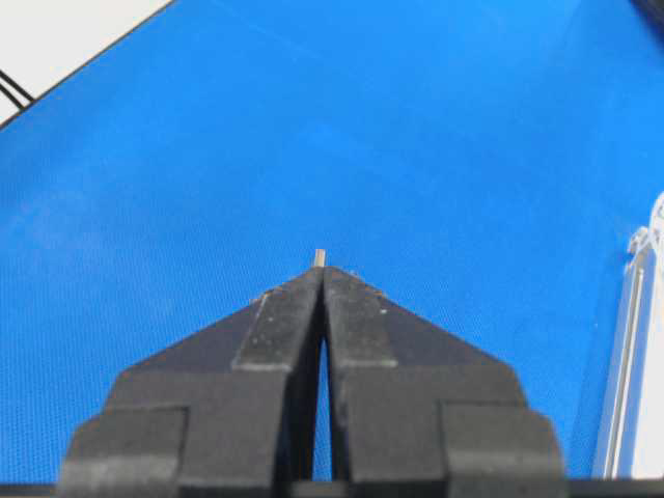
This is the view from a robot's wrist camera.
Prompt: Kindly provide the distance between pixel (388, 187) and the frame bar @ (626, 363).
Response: About 13.0 centimetres apart.

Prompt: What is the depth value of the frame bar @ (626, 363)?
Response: That's 27.8 centimetres.

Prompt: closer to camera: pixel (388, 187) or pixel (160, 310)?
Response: Pixel (160, 310), by the look of it.

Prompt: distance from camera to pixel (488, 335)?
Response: It's roughly 28.0 centimetres from the lens.

